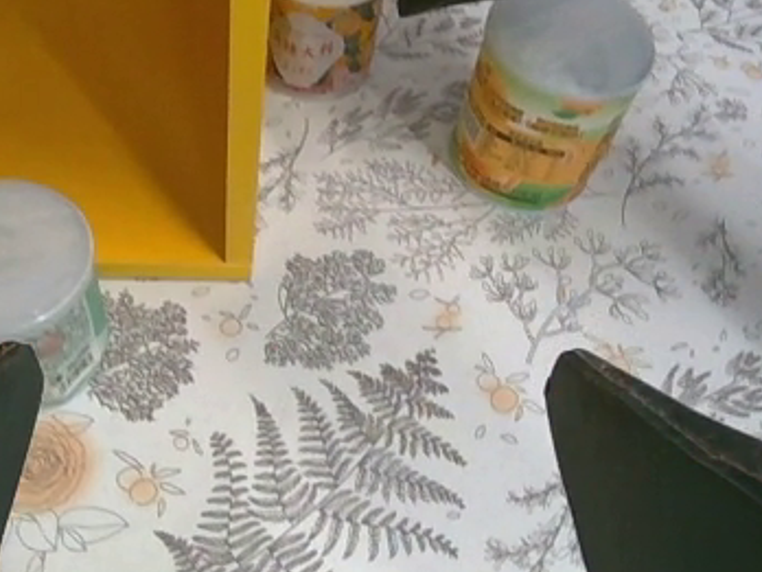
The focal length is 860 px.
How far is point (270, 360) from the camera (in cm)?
36.7
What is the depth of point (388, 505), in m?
0.335
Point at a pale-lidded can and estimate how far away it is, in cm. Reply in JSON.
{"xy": [566, 58], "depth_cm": 36.4}
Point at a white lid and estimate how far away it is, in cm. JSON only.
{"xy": [1, 253], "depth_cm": 30.5}
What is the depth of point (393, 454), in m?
0.347
